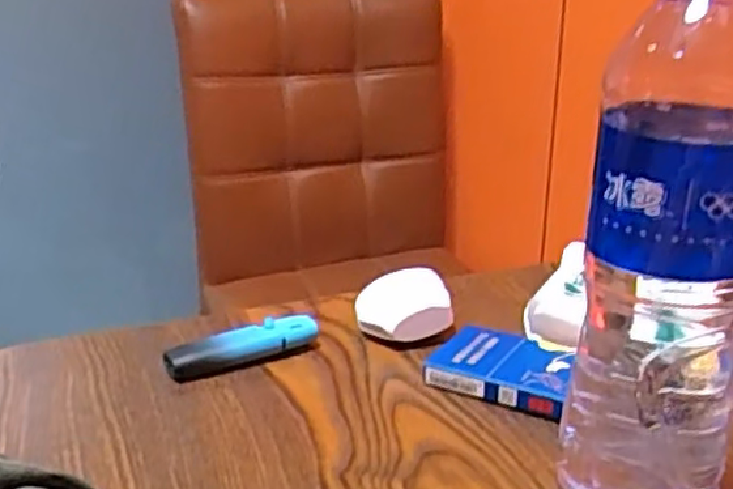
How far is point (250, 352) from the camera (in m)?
0.48
